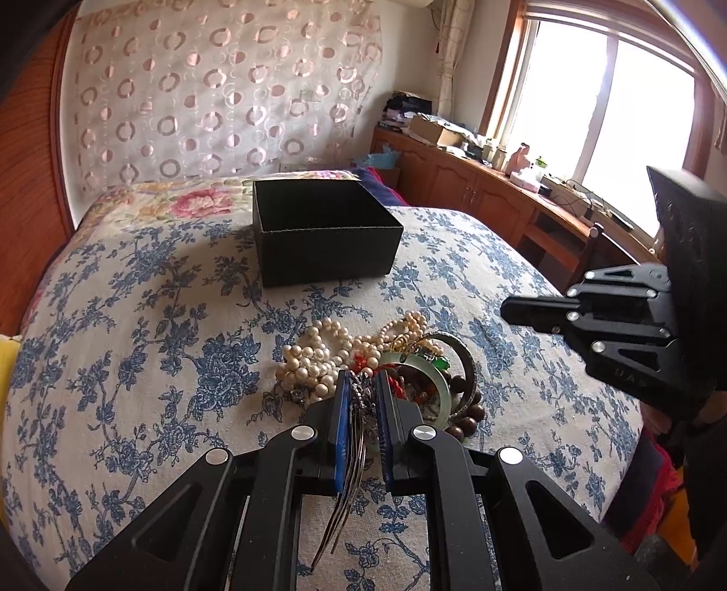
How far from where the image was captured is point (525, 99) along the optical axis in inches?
50.08

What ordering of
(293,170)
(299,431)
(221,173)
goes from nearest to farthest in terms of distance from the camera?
(299,431), (221,173), (293,170)

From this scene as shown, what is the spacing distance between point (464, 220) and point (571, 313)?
1.192 ft

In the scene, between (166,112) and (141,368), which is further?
(166,112)

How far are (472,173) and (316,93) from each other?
1.24 m

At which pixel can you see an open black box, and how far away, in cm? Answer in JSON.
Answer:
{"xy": [325, 232], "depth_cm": 21.7}

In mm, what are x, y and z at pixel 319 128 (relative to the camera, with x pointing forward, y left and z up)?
(1751, 328, 1342)

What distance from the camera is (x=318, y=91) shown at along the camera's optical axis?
1.54 meters

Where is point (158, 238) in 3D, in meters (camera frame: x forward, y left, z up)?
(0.260, 0.244, 0.084)

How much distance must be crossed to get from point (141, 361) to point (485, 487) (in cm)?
21.7

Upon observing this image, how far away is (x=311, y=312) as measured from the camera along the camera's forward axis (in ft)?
0.74

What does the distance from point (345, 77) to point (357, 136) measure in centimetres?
51.5

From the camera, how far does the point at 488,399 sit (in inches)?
7.66

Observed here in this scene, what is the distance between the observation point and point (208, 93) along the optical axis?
1.20 meters

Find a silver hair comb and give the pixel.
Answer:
(350, 459)

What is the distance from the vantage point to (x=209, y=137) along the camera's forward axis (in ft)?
4.70

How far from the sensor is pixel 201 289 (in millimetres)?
218

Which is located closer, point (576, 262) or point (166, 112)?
point (576, 262)

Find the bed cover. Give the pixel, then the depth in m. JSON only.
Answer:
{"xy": [136, 364], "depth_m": 0.151}

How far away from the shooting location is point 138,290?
20.0 centimetres
